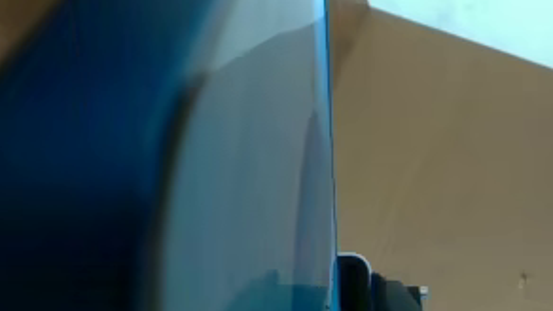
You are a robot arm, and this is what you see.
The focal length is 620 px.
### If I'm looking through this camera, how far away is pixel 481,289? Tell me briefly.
About 87.9 cm.

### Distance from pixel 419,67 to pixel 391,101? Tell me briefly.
~7.0 cm

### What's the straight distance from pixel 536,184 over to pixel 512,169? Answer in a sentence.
I get 4.0 cm.

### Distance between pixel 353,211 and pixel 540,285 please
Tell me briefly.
28.5 cm

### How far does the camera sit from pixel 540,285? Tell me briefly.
Close to 85.5 cm.

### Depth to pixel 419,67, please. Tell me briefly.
About 94.6 cm from the camera.

